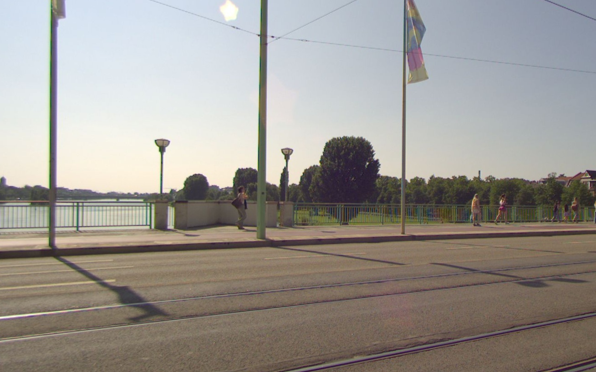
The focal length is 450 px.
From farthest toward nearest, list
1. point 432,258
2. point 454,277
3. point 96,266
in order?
point 432,258
point 96,266
point 454,277

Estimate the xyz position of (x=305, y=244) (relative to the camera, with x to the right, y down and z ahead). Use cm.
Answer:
(26, 178, 1413)

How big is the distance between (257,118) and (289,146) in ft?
17.6

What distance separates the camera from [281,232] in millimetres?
16471

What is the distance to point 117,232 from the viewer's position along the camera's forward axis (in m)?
15.9

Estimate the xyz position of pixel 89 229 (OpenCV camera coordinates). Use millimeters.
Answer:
(-7260, 1487, 16686)

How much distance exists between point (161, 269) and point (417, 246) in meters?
7.47

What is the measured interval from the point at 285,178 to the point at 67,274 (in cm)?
1290

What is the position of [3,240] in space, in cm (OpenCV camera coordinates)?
(-814, 148, 1356)

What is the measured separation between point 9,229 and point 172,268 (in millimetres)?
10044

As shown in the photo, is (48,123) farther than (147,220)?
No

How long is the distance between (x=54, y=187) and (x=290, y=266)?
7.81m

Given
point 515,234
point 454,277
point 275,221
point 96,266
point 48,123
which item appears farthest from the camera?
point 275,221

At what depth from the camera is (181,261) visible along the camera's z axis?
1044 cm

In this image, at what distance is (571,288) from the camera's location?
6414 mm

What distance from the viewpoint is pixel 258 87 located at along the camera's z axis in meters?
15.6

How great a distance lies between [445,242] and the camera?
47.7ft

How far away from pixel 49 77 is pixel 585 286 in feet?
45.0

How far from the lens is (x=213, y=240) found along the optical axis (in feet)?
47.1

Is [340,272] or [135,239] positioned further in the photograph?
[135,239]

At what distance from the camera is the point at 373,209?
22.8m

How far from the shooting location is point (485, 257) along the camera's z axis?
9.61m

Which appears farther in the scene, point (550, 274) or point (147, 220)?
point (147, 220)
